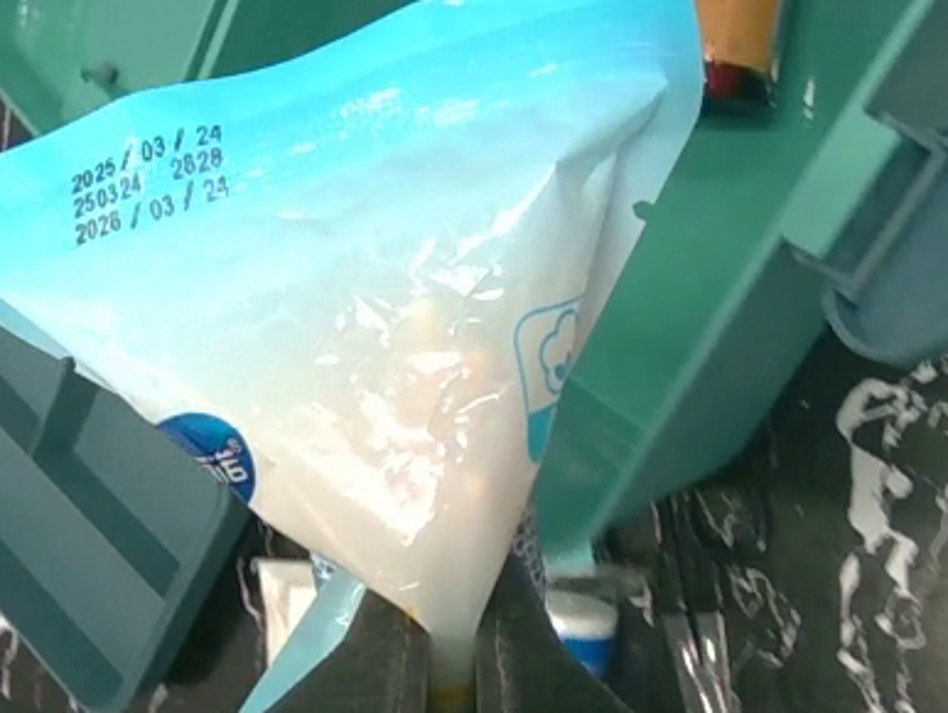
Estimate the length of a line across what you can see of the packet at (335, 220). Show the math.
Physical span ≈ 6.6 cm
Opposite edges: (87, 116), (590, 327)
Span in pixels = √((590 - 87)² + (327 - 116)²) = 545 px
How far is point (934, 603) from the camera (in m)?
0.320
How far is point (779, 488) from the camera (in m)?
0.339
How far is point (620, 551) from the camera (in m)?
0.371
